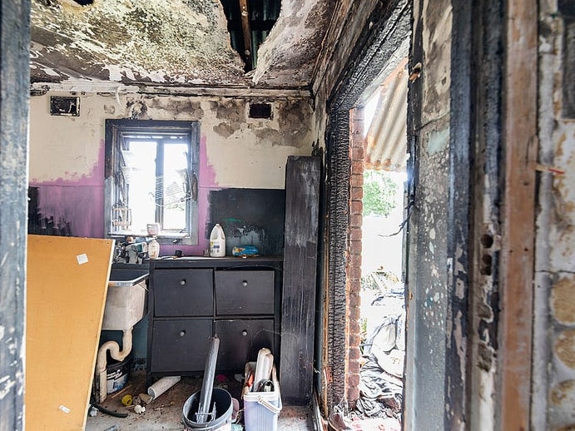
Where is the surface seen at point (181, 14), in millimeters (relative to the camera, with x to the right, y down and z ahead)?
(-613, -1161, 1593)

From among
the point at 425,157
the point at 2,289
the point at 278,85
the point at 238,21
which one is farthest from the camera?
the point at 278,85

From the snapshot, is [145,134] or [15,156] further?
[145,134]

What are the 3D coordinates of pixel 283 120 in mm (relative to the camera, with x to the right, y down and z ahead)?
(-45, -893, 2625)

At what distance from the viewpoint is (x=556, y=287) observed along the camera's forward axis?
1.56ft

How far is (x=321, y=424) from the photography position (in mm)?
1774

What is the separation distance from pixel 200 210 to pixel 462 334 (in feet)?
7.76

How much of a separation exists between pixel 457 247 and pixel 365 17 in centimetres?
106

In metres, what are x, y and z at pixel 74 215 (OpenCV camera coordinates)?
(-1.94, 0.00, 2.47)

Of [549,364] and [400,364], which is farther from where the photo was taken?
[400,364]

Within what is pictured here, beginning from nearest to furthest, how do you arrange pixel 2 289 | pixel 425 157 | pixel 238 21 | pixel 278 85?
1. pixel 2 289
2. pixel 425 157
3. pixel 238 21
4. pixel 278 85

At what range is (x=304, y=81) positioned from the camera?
2440 mm

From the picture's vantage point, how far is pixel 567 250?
473 millimetres

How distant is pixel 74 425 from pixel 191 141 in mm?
2249

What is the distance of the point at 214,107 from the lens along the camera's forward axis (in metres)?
2.58

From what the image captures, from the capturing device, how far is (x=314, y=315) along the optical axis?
2130mm

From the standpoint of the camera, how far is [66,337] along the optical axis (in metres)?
1.87

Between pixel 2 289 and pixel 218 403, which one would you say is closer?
pixel 2 289

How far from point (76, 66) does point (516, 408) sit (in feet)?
9.98

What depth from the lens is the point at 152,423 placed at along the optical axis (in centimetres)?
186

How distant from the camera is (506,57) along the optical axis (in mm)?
473

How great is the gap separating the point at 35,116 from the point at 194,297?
217cm

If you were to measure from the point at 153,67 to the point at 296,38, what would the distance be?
1207 mm
